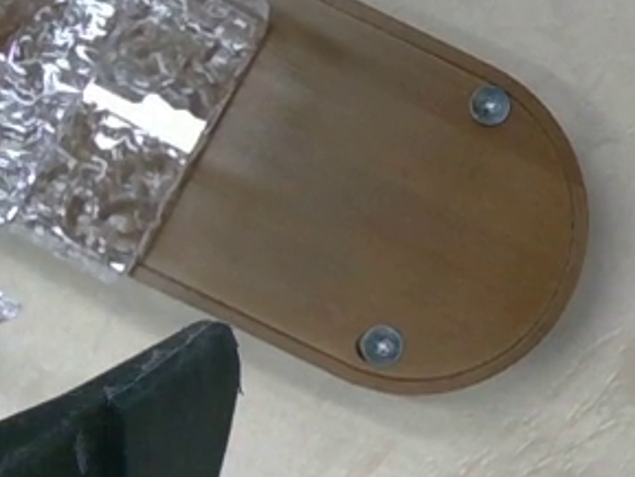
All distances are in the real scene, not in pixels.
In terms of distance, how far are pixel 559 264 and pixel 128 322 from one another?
0.451ft

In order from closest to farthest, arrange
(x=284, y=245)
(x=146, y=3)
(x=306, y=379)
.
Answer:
1. (x=146, y=3)
2. (x=284, y=245)
3. (x=306, y=379)

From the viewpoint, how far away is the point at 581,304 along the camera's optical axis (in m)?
0.293

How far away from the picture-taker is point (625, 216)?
29.2 cm

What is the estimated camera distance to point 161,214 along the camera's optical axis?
0.290 meters

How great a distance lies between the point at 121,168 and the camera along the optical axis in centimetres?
29.2

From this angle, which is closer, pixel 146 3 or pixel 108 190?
pixel 146 3

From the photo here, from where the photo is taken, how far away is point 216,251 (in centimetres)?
28.9

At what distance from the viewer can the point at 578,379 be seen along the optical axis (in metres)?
0.292

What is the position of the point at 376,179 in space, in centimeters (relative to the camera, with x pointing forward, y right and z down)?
(28.1, 1.8, -1.7)

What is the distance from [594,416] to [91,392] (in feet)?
0.687

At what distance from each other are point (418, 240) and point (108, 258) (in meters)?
0.088

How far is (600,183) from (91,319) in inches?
6.56

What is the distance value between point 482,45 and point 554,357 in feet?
0.336

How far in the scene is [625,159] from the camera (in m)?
0.293

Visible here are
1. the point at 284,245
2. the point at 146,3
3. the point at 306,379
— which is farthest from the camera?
the point at 306,379

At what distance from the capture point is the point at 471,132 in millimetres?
276

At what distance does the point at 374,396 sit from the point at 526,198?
81 millimetres

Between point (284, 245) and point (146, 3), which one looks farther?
point (284, 245)

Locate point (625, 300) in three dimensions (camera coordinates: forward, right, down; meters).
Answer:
(0.291, 0.097, 0.019)

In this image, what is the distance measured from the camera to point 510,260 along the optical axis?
0.272 meters

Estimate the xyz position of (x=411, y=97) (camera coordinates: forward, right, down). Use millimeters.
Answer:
(280, 28, -41)
